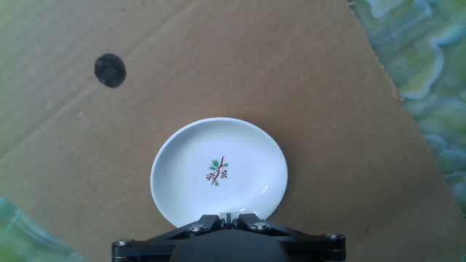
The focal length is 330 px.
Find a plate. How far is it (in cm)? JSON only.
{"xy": [219, 174], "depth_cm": 24.2}
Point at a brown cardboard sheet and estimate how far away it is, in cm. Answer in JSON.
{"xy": [267, 62], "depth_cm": 23.4}
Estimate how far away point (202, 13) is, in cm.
21.6
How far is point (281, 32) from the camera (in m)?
0.227
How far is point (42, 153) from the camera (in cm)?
24.0
